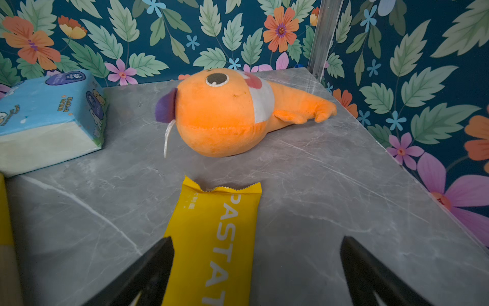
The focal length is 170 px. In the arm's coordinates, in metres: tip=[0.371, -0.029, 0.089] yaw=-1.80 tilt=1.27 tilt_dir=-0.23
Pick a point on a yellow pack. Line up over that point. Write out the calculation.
Yellow pack: pixel (211, 227)
Where the gripper would land: (255, 278)
Error right in the image ≈ -0.038 m
Error up in the image ≈ 0.030 m
Image right, in the arm's axes = (cos(yaw), sin(yaw)) = (cos(-1.80), sin(-1.80)) = (-0.227, -0.974)
Image up, in the arm's axes = (-sin(yaw), cos(yaw)) = (0.974, -0.227)
Move = error right × image right + error up × image up = -0.038 × (-0.227, -0.974) + 0.030 × (0.974, -0.227) = (0.038, 0.030) m
New position = tip + move = (0.371, -0.029) + (0.038, 0.030) = (0.409, 0.001) m
Distance to move = √(0.038² + 0.030²) = 0.048 m
Lined up to begin with (within 0.02 m)? 0.048 ≥ 0.02, so no
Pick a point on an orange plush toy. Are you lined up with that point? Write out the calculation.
Orange plush toy: pixel (225, 106)
Where the gripper would land: (255, 278)
Error right in the image ≈ -0.027 m
Error up in the image ≈ 0.112 m
Image right, in the arm's axes = (cos(yaw), sin(yaw)) = (cos(-1.80), sin(-1.80)) = (-0.227, -0.974)
Image up, in the arm's axes = (-sin(yaw), cos(yaw)) = (0.974, -0.227)
Move = error right × image right + error up × image up = -0.027 × (-0.227, -0.974) + 0.112 × (0.974, -0.227) = (0.115, 0.001) m
New position = tip + move = (0.371, -0.029) + (0.115, 0.001) = (0.486, -0.028) m
Distance to move = √(0.115² + 0.001²) = 0.115 m
Lined up (within 0.02 m)? 0.115 ≥ 0.02, so no
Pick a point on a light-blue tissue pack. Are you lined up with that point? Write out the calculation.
Light-blue tissue pack: pixel (53, 117)
Where the gripper would land: (255, 278)
Error right in the image ≈ -0.231 m
Error up in the image ≈ 0.134 m
Image right, in the arm's axes = (cos(yaw), sin(yaw)) = (cos(-1.80), sin(-1.80)) = (-0.227, -0.974)
Image up, in the arm's axes = (-sin(yaw), cos(yaw)) = (0.974, -0.227)
Move = error right × image right + error up × image up = -0.231 × (-0.227, -0.974) + 0.134 × (0.974, -0.227) = (0.183, 0.195) m
New position = tip + move = (0.371, -0.029) + (0.183, 0.195) = (0.554, 0.166) m
Distance to move = √(0.183² + 0.195²) = 0.267 m
Lined up (within 0.02 m)? 0.267 ≥ 0.02, so no
